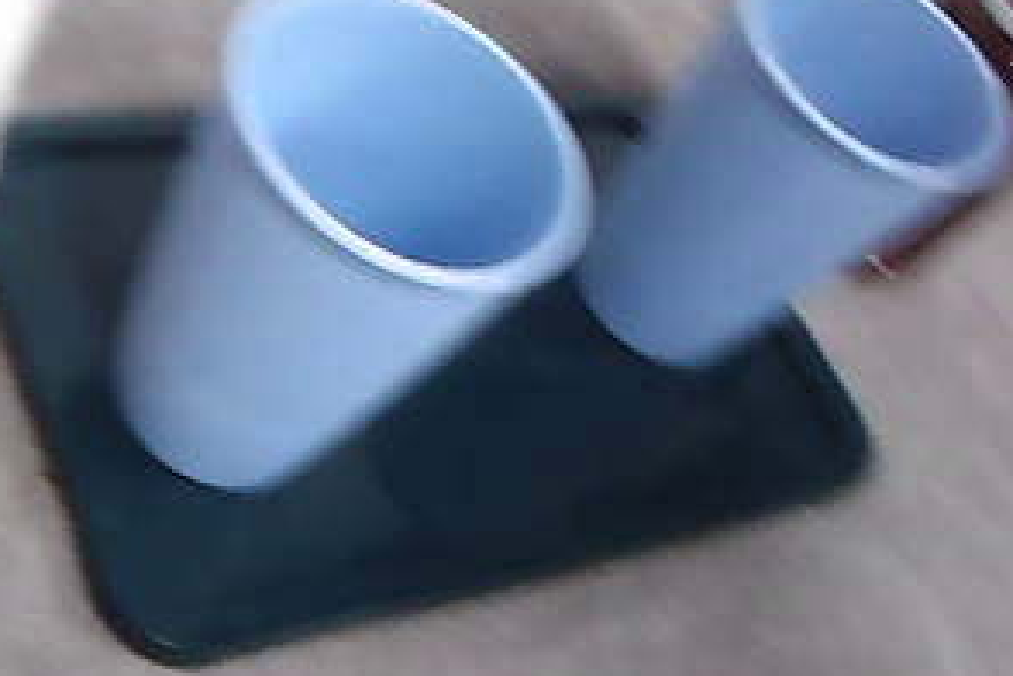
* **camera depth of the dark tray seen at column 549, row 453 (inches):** 17
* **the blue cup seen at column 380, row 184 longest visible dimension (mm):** 114
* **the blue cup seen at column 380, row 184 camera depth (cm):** 38
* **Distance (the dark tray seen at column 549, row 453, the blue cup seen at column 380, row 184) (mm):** 105
